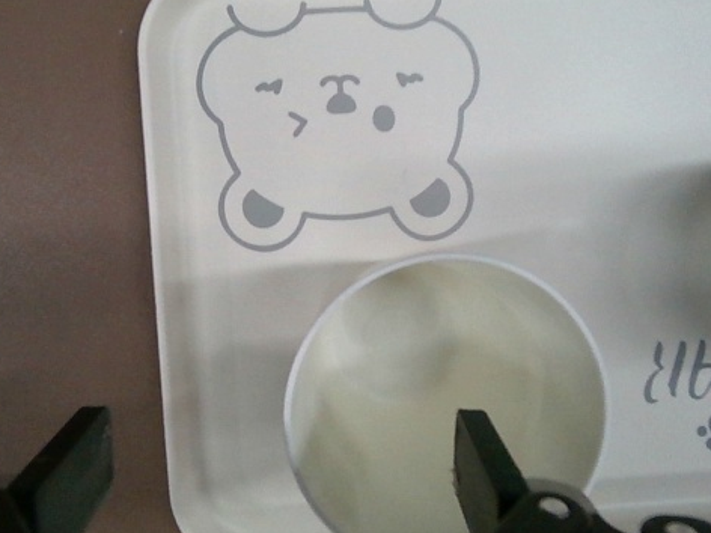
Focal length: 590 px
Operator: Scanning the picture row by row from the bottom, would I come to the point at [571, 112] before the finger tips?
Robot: no
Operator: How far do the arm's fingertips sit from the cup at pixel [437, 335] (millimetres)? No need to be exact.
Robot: 77
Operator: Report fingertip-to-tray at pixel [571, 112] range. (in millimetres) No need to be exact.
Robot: 156
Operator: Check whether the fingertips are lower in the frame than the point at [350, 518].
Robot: no
